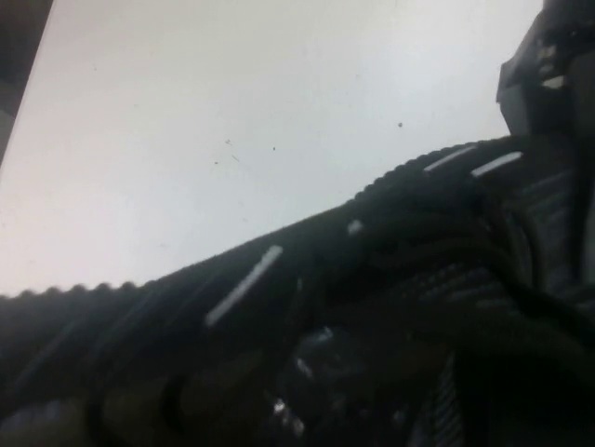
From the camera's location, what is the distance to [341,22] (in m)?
0.412

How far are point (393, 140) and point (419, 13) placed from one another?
10.6 centimetres

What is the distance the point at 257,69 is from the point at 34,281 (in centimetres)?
19.8

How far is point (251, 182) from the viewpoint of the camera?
0.372 m

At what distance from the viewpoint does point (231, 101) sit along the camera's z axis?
0.379 meters

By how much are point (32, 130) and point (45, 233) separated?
6.4 centimetres

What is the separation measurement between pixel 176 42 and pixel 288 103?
0.279ft

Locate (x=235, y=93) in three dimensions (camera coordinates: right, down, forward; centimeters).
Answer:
(-3.7, -9.2, 38.1)

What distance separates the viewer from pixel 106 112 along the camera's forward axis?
14.03 inches

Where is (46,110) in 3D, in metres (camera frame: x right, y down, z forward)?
(-0.149, -0.073, 0.347)

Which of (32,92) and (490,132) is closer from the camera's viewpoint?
(32,92)

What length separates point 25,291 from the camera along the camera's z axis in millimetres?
324

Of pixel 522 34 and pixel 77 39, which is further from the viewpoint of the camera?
pixel 522 34

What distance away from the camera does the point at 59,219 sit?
0.337 meters

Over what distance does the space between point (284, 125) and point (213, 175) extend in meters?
0.062

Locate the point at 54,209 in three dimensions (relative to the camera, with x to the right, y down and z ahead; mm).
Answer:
(-141, -12, 338)

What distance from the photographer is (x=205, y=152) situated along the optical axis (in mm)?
368

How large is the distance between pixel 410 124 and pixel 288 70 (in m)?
0.097

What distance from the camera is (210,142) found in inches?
14.57

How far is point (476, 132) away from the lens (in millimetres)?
424

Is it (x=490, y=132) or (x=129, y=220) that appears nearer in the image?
(x=129, y=220)
